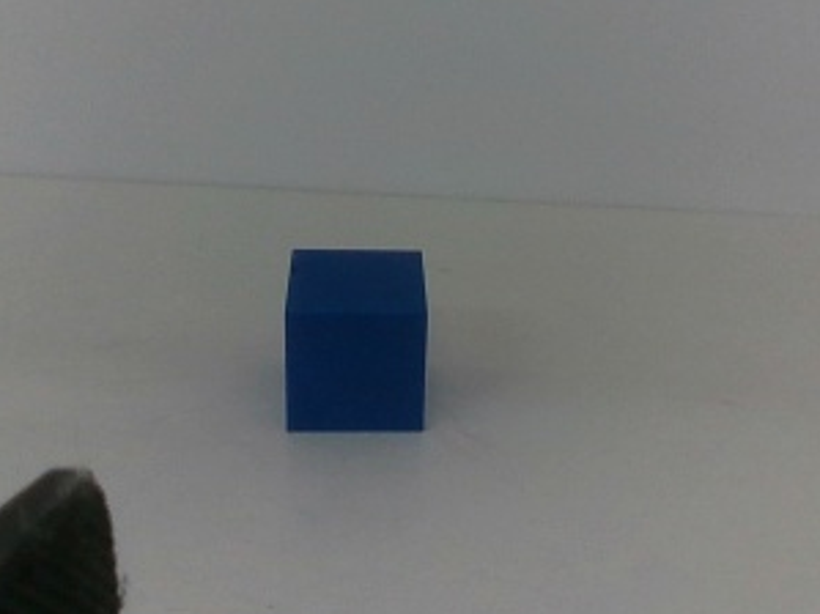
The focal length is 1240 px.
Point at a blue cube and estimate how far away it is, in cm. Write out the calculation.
Location: (355, 302)
Endpoints: (356, 250), (356, 428)
Apparent size = 428 - 250 = 178 px
True size ≈ 6.7 cm
Distance from the camera = focal length * true size / apparent size = 1240 * 6.7 / 178 = 46.7 cm
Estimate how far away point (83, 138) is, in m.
0.668
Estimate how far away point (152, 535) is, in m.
0.396
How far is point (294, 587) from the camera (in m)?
0.376
